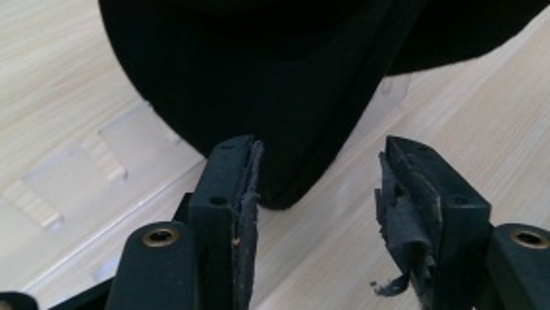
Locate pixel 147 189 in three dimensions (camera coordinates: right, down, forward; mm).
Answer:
(-75, 20, 250)

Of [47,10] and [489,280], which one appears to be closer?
[489,280]

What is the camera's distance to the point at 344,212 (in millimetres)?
246

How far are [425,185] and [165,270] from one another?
0.052 m

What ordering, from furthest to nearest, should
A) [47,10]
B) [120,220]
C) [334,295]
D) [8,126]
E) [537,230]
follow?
[47,10]
[8,126]
[120,220]
[334,295]
[537,230]

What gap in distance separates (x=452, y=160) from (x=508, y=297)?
0.720 ft

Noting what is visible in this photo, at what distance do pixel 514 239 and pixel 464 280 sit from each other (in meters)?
0.013

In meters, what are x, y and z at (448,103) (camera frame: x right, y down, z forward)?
(0.126, -0.038, 0.298)

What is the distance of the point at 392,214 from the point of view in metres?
0.094

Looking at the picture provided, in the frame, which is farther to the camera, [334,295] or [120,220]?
[120,220]

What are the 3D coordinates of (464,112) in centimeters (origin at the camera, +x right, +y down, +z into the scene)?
(13.4, -3.0, 29.1)

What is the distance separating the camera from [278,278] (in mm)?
224

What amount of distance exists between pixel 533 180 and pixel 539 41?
0.496 ft

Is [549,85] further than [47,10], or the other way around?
[47,10]

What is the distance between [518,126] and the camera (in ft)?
0.925

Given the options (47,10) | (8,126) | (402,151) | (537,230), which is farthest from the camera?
(47,10)

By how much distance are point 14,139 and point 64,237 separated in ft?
0.373

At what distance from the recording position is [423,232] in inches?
3.28

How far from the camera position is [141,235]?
0.238 ft

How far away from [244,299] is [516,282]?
0.163ft

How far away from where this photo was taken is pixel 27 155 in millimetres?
286

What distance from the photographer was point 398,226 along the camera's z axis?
0.089m

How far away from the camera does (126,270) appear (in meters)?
0.064
